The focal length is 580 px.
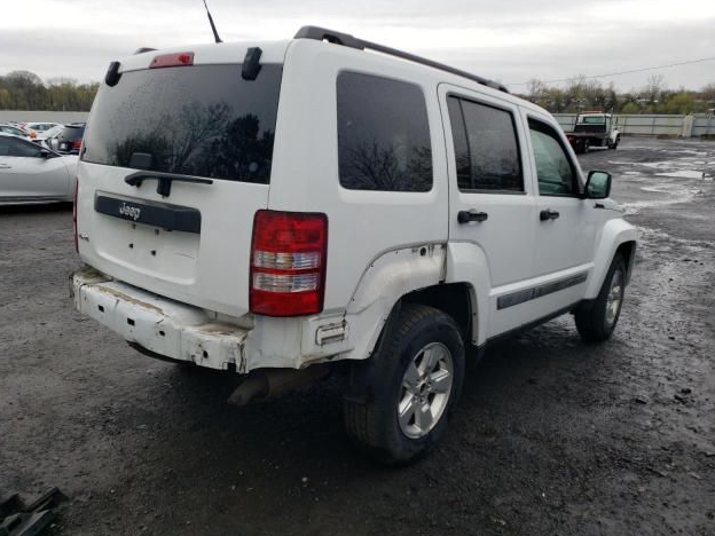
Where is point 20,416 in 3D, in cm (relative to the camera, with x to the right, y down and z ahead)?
(-200, 88, 342)

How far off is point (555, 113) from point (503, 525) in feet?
212

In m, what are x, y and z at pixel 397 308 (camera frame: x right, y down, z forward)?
(0.19, 0.20, 2.81)

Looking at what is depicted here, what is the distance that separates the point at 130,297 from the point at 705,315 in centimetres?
564

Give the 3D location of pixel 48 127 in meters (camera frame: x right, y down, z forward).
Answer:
(-15.29, -6.95, 28.55)

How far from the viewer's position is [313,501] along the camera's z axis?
9.01 feet

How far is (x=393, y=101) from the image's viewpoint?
2739mm

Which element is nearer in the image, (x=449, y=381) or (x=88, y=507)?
(x=88, y=507)

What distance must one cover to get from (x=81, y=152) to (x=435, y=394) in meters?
2.46

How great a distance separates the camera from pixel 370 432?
279 cm

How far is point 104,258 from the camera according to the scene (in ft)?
10.2

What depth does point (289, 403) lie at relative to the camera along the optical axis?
3704 millimetres

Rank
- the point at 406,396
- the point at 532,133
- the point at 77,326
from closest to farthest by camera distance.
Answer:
the point at 406,396 < the point at 532,133 < the point at 77,326

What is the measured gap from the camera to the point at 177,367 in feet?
13.7

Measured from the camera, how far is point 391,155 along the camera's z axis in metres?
2.72

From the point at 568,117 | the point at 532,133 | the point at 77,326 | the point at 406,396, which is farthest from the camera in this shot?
the point at 568,117

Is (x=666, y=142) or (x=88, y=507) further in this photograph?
(x=666, y=142)

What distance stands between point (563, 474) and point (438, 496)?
28.3 inches

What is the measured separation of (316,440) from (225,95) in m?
1.92

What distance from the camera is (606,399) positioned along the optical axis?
3999 millimetres

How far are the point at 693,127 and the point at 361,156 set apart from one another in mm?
59663

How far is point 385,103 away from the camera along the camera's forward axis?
2.69 meters

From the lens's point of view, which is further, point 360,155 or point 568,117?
point 568,117
